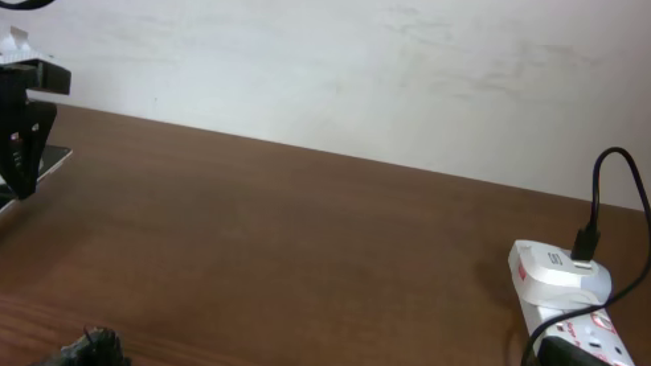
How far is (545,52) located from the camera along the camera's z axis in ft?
1.73

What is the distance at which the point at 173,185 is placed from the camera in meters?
0.50

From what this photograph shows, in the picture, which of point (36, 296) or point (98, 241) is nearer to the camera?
point (36, 296)

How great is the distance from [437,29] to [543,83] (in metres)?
0.15

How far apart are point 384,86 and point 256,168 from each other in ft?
0.67

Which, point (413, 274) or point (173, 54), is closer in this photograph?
point (413, 274)

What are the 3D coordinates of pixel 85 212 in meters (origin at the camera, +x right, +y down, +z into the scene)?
(-0.239, 0.029, 0.429)

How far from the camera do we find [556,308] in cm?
33.3

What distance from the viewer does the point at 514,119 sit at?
0.57 metres

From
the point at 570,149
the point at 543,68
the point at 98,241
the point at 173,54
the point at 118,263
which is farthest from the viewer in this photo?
the point at 173,54

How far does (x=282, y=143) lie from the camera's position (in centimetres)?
64.3

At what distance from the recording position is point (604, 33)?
0.51 metres

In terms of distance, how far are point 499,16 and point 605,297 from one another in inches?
13.67

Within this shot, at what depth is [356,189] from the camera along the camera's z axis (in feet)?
1.78

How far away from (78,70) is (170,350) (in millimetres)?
525

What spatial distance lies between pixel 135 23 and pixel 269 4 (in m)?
0.20

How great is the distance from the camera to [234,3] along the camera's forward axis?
56.8 centimetres

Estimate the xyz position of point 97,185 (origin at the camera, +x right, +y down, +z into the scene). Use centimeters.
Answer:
(-25.1, 0.3, 47.6)

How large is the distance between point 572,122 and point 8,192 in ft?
2.05

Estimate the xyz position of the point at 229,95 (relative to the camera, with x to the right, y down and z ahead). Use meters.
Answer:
(-0.137, -0.125, 0.624)

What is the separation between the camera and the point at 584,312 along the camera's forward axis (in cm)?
33.0

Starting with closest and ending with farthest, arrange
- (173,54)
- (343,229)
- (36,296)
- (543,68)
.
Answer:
(36,296) → (343,229) → (543,68) → (173,54)

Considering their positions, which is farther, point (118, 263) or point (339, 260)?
point (339, 260)
